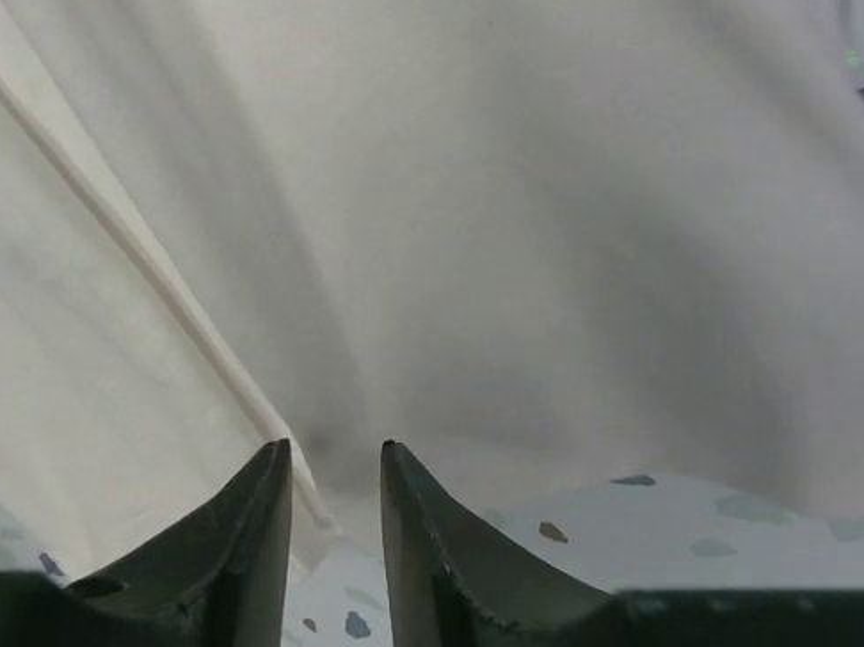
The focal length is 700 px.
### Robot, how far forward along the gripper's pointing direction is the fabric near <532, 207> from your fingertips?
approx. 0.023 m

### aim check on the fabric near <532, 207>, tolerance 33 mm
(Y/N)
N

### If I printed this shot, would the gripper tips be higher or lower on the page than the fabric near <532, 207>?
lower

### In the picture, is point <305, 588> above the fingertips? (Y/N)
N

